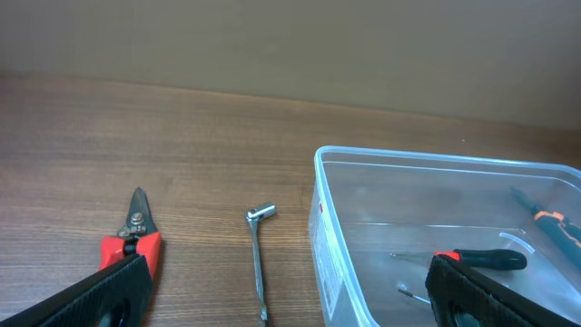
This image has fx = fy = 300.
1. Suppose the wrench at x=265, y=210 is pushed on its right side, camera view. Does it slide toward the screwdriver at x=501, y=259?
No
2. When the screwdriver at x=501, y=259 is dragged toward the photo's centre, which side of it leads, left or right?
Left
